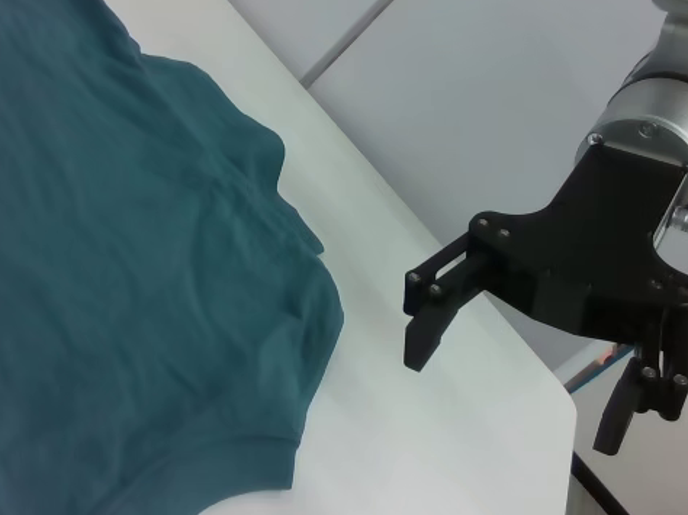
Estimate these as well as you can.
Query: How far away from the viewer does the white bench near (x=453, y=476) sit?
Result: 51.8 cm
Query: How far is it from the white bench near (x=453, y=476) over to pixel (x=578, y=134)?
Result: 37.6 cm
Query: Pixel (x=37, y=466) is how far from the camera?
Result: 29.1 cm
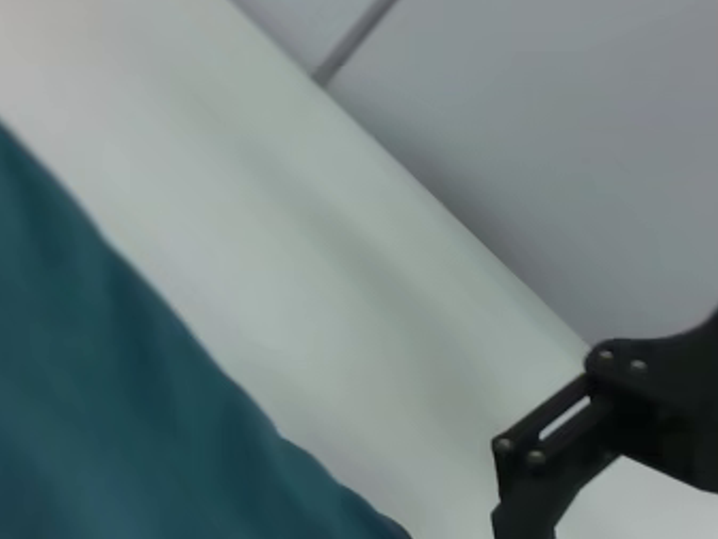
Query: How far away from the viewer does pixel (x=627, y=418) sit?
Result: 37.5 cm
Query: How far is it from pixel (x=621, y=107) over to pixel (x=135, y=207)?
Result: 34.5 cm
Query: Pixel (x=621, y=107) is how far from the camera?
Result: 75.0 cm
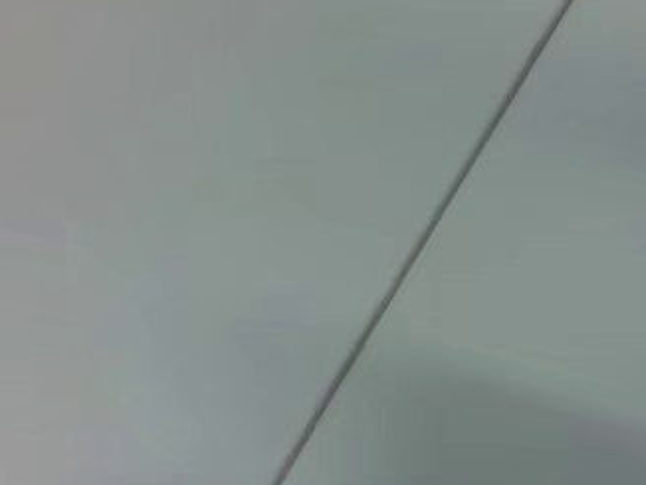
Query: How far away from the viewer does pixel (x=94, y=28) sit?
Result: 62.1 cm
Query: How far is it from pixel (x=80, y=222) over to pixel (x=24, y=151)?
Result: 6.4 cm
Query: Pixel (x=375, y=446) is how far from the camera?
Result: 42.9 cm
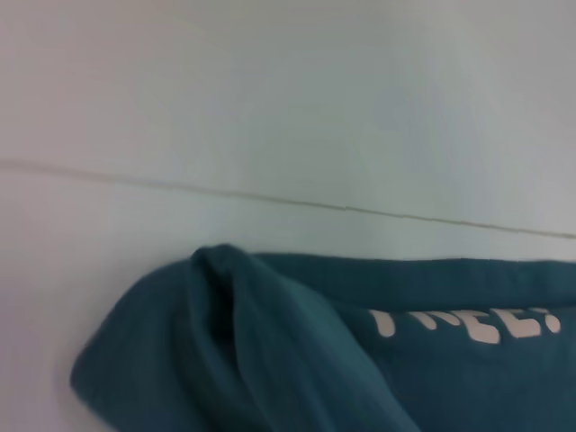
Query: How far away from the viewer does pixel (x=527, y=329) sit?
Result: 41.2 cm
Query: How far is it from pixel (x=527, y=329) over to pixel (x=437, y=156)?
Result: 17.7 cm
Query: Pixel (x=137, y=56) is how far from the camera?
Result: 42.6 cm
